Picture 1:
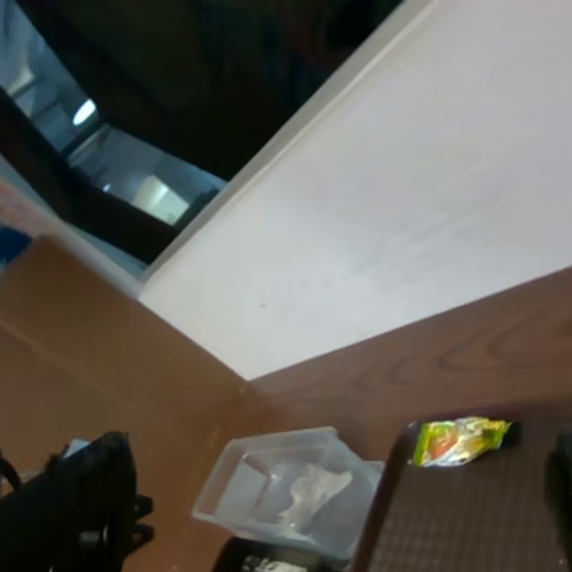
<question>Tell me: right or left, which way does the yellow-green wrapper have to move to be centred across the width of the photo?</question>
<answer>left</answer>
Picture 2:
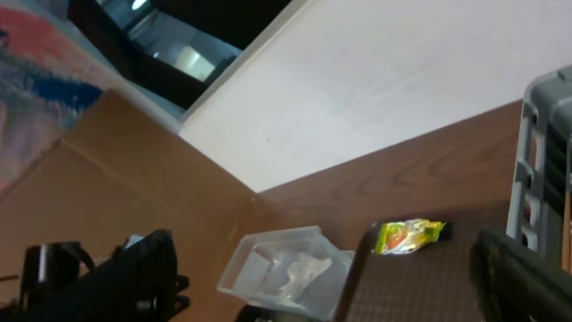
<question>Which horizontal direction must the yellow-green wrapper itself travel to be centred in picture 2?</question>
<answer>left</answer>
